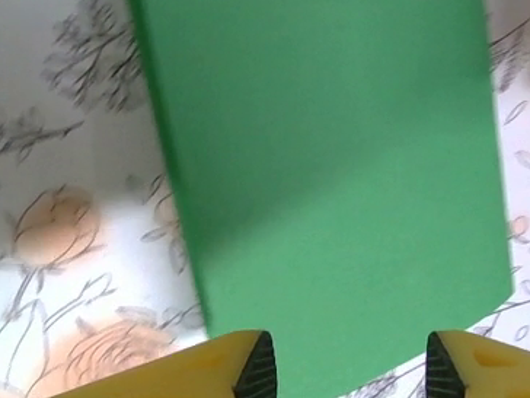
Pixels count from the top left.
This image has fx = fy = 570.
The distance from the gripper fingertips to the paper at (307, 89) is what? 65 mm, roughly.
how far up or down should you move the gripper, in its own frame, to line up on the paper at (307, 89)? You'd move 25 mm up.
